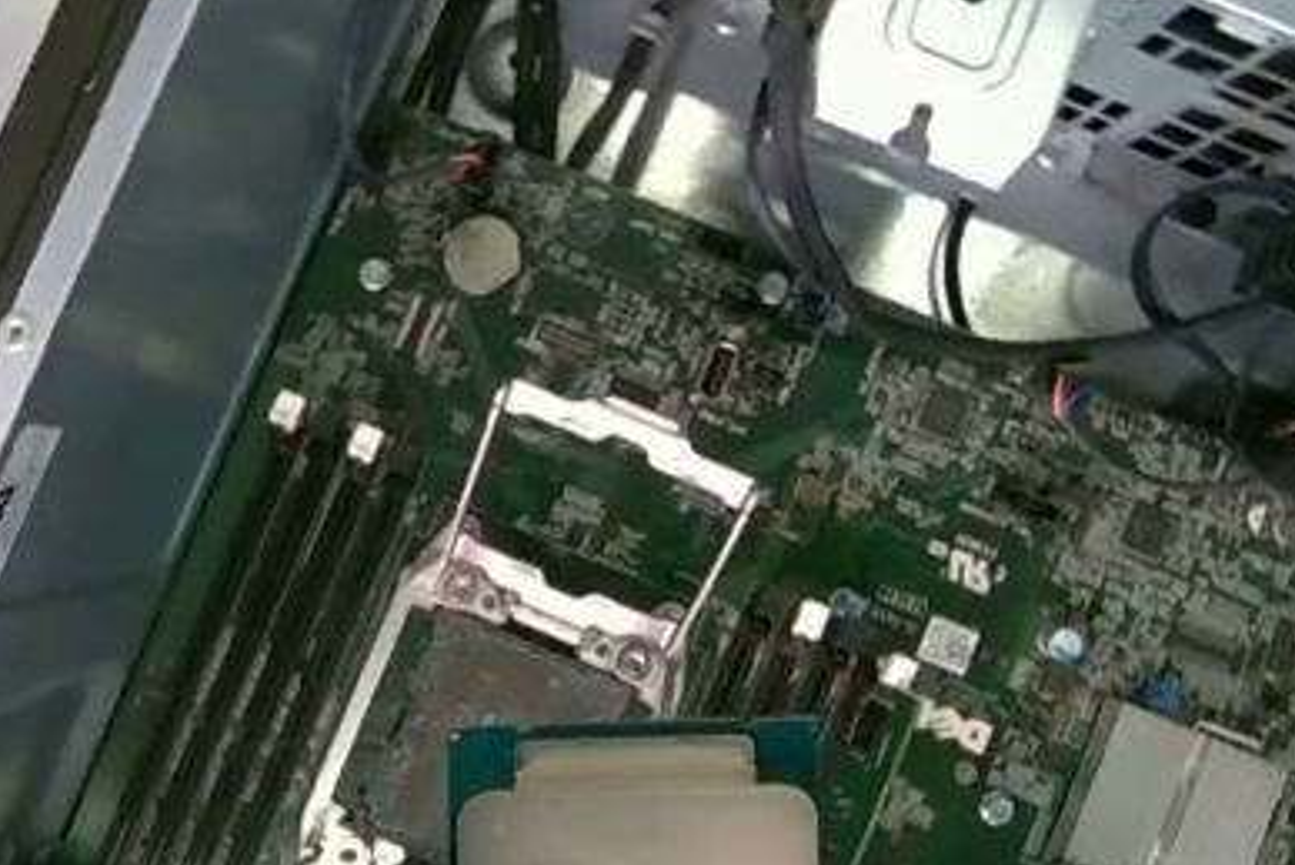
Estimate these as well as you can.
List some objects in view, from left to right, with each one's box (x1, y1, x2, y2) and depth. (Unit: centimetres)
- metal CPU socket bracket: [304, 381, 761, 838], 32.5 cm
- black cable: [938, 197, 978, 334], 33.9 cm

